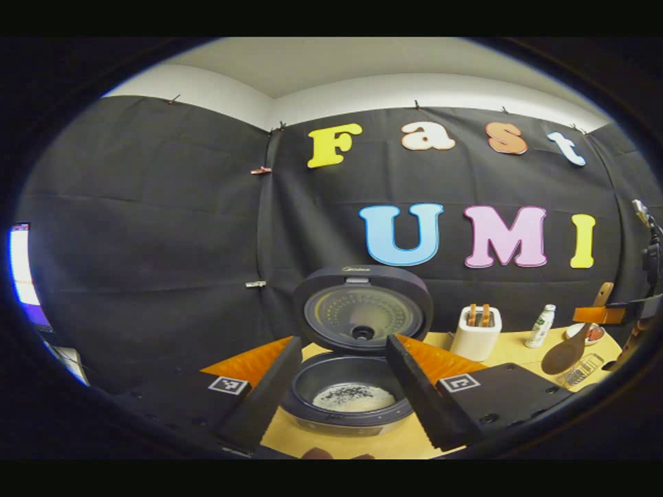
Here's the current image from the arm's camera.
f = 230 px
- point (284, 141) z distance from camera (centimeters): 108.7
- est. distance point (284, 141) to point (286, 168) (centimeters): 20.7
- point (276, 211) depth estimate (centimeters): 110.1
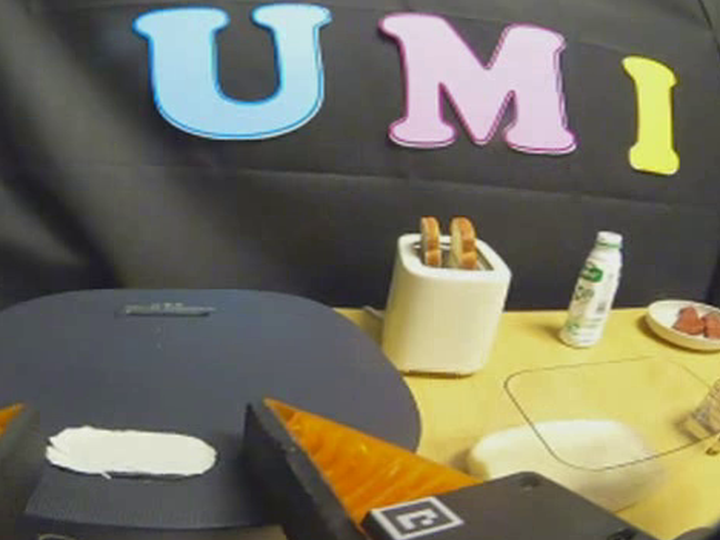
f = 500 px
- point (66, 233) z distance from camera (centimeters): 79.2
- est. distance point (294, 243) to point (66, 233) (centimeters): 43.2
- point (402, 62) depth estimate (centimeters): 79.5
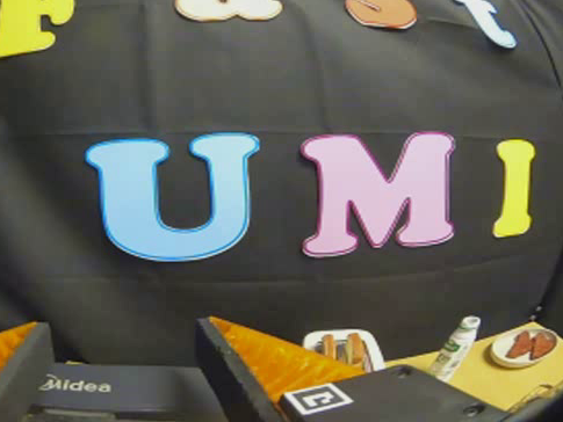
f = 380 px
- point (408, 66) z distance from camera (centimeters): 77.7
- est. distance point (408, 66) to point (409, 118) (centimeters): 13.6
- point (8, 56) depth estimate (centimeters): 58.2
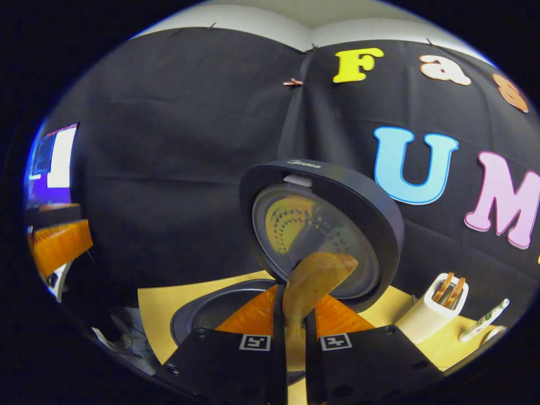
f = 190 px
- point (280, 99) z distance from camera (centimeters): 75.7
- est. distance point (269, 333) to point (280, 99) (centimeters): 94.8
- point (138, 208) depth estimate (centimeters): 76.5
